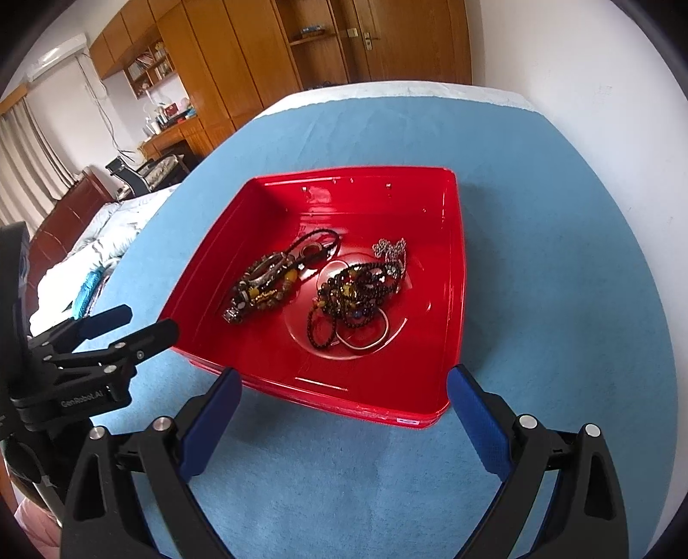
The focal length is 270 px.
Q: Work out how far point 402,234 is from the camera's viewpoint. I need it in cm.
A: 27.5 cm
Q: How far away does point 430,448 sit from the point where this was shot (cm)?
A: 15.8 cm
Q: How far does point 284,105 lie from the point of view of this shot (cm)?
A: 75.2 cm
